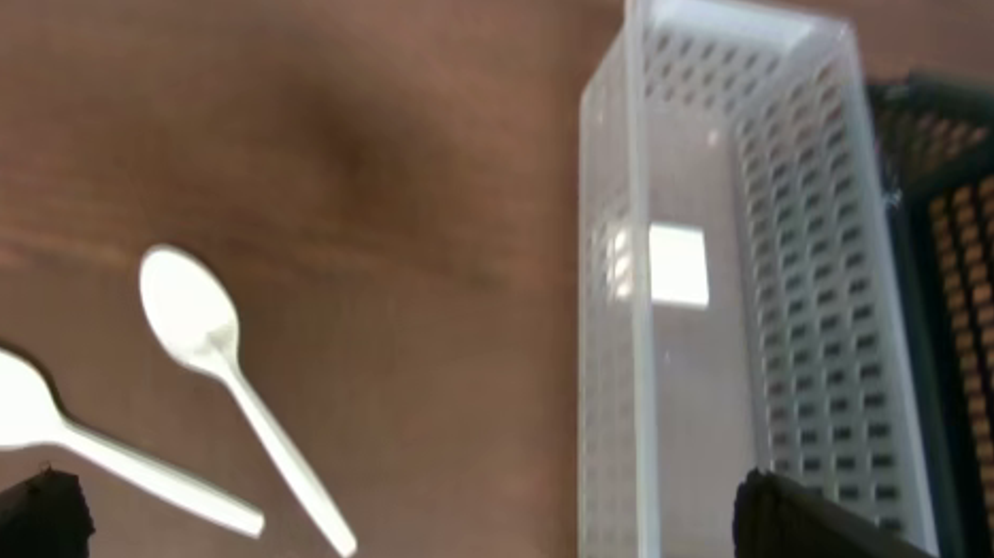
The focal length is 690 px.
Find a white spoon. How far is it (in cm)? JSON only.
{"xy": [188, 303], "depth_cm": 33.9}
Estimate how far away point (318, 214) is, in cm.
37.3
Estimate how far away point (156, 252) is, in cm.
34.5
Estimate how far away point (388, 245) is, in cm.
37.5
